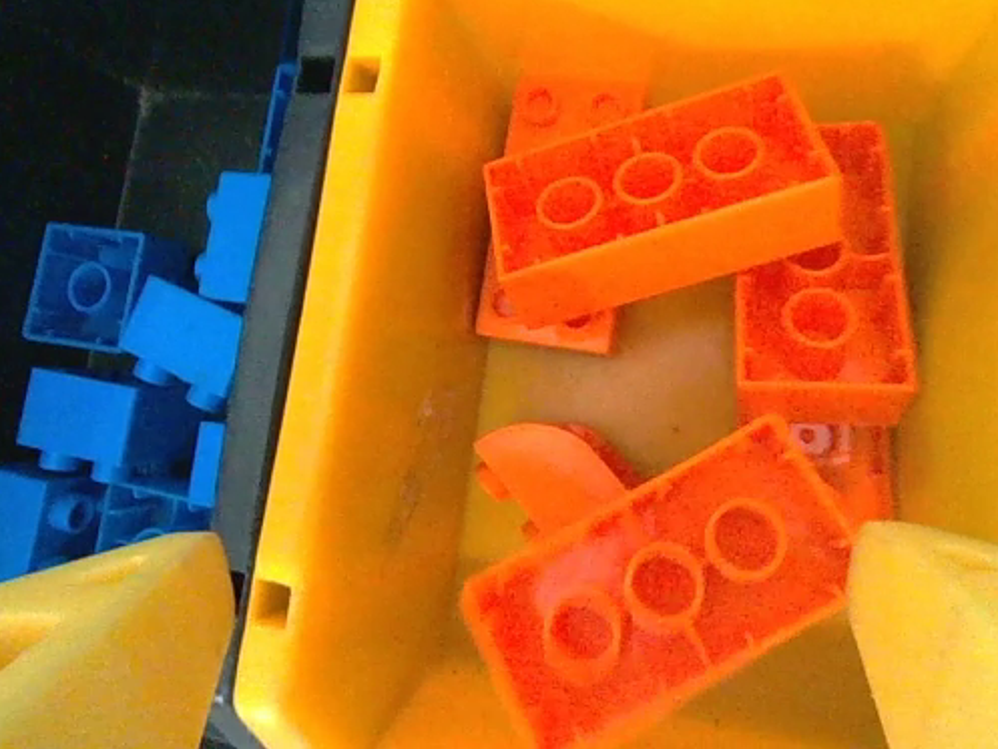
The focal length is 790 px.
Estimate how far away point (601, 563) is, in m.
0.13
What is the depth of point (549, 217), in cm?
15.0
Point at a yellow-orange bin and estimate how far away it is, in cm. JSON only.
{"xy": [944, 19], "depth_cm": 13.3}
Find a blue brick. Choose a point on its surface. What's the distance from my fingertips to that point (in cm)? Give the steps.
Where the fingertips would meet: pixel (539, 566), depth ~ 9.3 cm
Blue brick: pixel (93, 270), depth ~ 20.8 cm
Ahead = object depth - fingertip depth = 20.8 - 9.3 = 11.5 cm
Right of the fingertips ~ -11.8 cm
Down from the fingertips ~ -3.5 cm
Total distance = sqrt(ahead**2 + right**2 + down**2) = sqrt(11.5**2 + (-11.8)**2 + (-3.5)**2) = 16.8 cm
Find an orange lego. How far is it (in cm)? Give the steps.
Position in the image: (717, 183)
Opposite edges: (494, 251), (826, 150)
Span in pixels = sqrt((826 - 494)**2 + (251 - 150)**2) = 347 px
Real span ~ 6.3 cm
Depth = focal length * real span / span in pixels = 790 * 6.3 / 347 = 14.3 cm
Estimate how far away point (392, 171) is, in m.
0.14
